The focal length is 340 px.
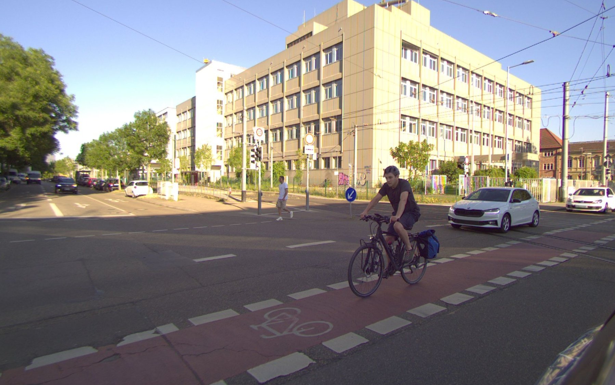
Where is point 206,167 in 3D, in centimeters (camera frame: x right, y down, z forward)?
(-1830, -428, 6095)

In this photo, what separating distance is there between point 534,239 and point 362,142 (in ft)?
108

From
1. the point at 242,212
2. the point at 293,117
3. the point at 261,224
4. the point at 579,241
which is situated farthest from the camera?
the point at 293,117

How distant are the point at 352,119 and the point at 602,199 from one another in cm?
2732

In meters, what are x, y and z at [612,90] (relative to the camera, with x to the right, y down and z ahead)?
(32.21, -10.37, 36.86)

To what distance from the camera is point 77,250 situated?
760 centimetres

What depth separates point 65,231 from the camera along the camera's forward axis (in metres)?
10.3

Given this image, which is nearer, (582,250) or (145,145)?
(582,250)

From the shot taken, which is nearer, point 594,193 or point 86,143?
point 594,193

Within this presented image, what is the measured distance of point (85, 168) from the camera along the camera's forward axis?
70.1m

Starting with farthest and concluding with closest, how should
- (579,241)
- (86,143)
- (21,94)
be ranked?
(86,143) → (21,94) → (579,241)

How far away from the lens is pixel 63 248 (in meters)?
7.81

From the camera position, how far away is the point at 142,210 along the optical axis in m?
18.3

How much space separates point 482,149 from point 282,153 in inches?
1340

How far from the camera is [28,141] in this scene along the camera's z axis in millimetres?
22789

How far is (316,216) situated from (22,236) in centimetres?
1009

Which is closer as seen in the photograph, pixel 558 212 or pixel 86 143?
pixel 558 212

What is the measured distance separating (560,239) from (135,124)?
28.9 meters

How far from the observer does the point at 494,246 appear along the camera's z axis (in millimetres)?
8379

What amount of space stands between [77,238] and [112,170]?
1430 inches

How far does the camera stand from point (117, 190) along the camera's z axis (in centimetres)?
3952

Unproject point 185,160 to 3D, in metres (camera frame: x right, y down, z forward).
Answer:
(-25.70, -6.41, 70.71)

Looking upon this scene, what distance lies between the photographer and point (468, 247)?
8.35m
